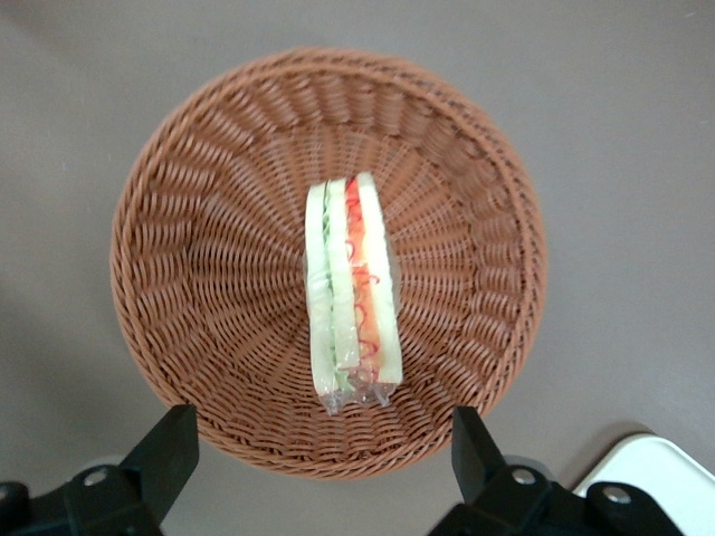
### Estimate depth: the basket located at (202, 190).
0.317 metres

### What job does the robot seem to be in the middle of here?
Picking or placing a wrapped sandwich

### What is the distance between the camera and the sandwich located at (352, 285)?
0.248 metres

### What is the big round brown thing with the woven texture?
It is a wicker basket.

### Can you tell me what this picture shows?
A sandwich in clear wrapping lies in a round woven basket on a grey surface, with two black gripper fingers at the bottom and part of a white object in the lower right corner.

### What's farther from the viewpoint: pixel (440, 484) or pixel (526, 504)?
pixel (440, 484)

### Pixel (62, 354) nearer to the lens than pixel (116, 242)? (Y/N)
N

